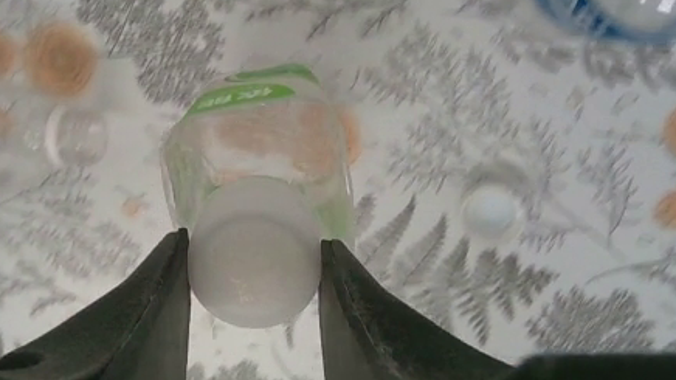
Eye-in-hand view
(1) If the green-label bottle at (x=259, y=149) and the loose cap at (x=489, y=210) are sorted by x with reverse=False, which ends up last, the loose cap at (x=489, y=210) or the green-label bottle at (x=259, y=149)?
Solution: the loose cap
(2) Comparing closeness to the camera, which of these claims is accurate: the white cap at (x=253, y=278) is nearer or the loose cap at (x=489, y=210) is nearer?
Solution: the white cap is nearer
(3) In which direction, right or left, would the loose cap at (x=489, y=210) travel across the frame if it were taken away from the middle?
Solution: right
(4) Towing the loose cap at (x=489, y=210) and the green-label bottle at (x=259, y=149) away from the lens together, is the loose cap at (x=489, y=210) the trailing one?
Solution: no
